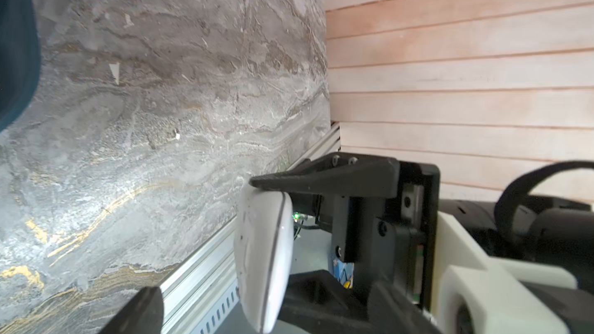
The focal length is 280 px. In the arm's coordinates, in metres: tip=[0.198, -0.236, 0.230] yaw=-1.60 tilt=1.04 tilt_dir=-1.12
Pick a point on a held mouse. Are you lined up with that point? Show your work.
Held mouse: pixel (261, 248)
Spot straight below the gripper: (31, 198)
Gap right in the image ≈ 0.028 m
Gap up in the image ≈ 0.000 m
Image right, in the arm's axes = (cos(yaw), sin(yaw)) = (cos(-1.60), sin(-1.60)) = (-0.029, -1.000)
Image up, in the arm's axes = (-sin(yaw), cos(yaw)) = (1.000, -0.029)
Move = gap right × image right + gap up × image up = 0.028 × (-0.029, -1.000) + 0.000 × (1.000, -0.029) = (-0.001, -0.028) m
New position = tip + move = (0.198, -0.236) + (-0.001, -0.028) = (0.197, -0.264) m
Length of the move = √((-0.001)² + (-0.028)²) = 0.028 m
Lined up (within 0.02 m)? 0.028 ≥ 0.02, so no
